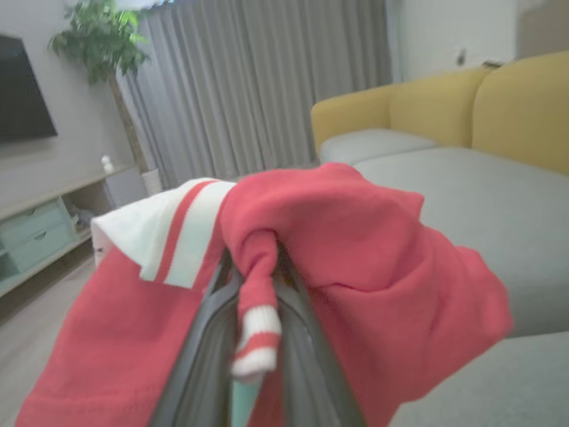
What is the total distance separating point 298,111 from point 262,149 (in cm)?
58.4

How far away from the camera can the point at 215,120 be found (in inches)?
133.97

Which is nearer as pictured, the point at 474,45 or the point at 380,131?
the point at 474,45

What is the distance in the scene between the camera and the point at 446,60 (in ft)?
7.051

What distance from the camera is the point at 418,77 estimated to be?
261.2 centimetres

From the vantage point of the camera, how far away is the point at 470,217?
2.336 ft

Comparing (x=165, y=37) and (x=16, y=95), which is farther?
(x=165, y=37)

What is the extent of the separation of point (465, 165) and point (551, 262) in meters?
0.652

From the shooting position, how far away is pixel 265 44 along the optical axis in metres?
3.165

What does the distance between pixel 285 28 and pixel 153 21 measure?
1448 mm

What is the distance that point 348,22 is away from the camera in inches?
122.30

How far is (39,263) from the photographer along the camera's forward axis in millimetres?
1479

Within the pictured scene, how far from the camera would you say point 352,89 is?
129.59 inches

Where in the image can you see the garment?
(348, 248)

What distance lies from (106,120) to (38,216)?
5.257 ft

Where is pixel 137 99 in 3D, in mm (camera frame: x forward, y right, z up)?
(3319, -1746, 1355)

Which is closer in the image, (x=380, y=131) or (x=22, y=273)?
(x=22, y=273)

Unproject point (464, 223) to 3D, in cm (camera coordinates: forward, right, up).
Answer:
(69.7, 40.9, -2.3)
